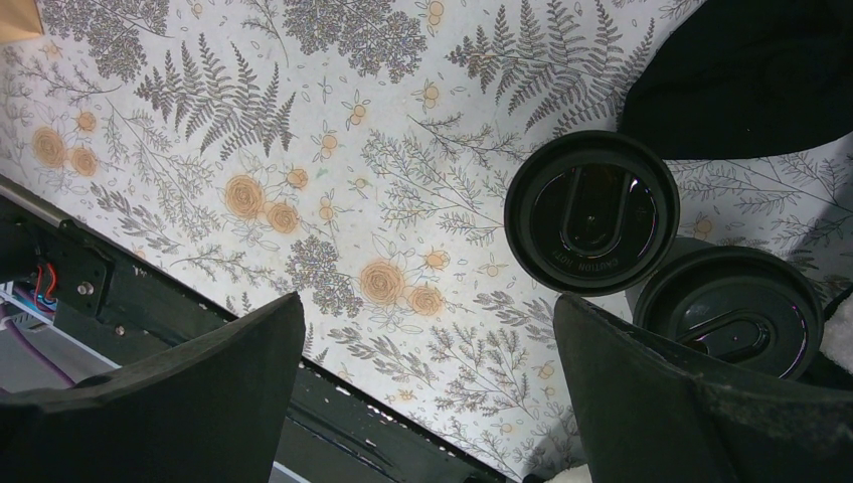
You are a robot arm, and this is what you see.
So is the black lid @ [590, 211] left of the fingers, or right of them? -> right
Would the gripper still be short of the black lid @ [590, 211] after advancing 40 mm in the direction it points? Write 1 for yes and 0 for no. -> 1
